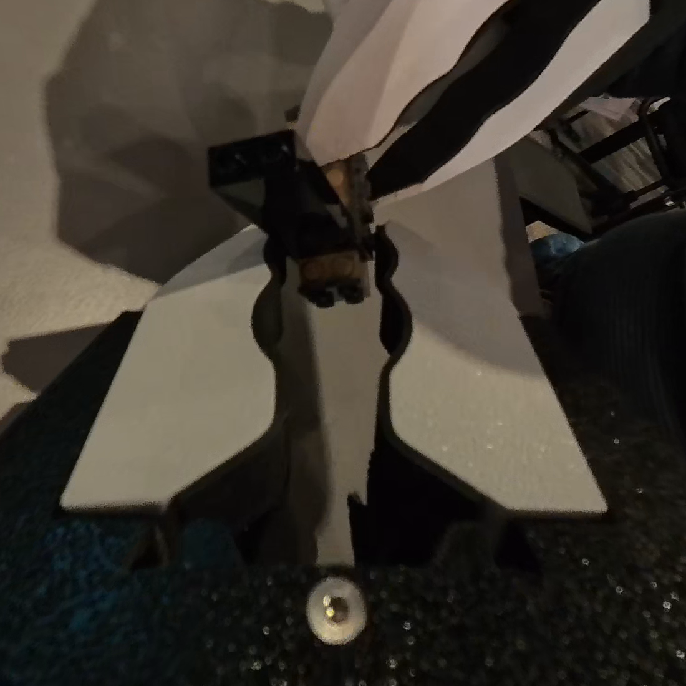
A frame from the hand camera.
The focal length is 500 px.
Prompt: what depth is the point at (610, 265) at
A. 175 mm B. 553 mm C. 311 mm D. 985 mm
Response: C.

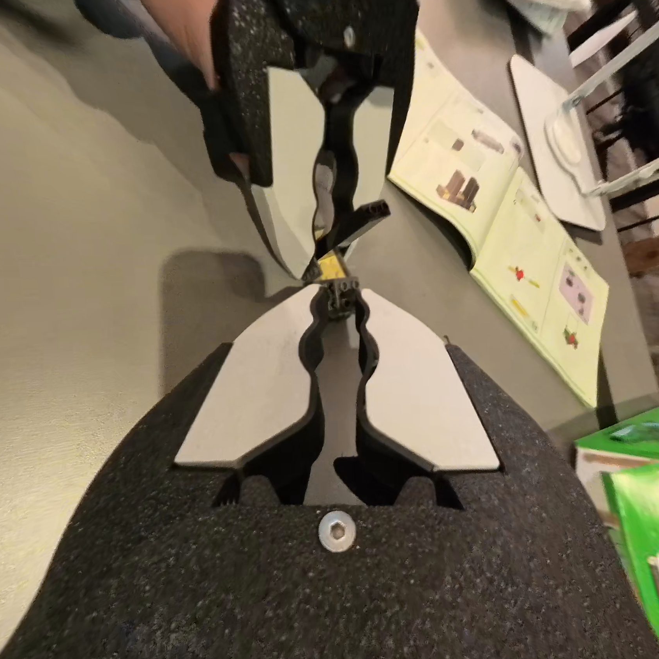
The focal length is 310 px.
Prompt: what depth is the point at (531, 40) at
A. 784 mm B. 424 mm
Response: B.

